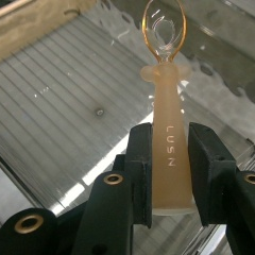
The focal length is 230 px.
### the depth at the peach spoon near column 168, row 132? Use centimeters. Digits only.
9.9

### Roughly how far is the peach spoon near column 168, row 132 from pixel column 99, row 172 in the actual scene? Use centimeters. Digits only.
10.7

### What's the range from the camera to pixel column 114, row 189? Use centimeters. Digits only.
6.6

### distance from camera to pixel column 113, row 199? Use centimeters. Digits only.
6.2

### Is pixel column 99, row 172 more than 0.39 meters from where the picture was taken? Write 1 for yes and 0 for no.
0

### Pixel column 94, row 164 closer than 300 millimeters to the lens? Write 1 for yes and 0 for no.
1

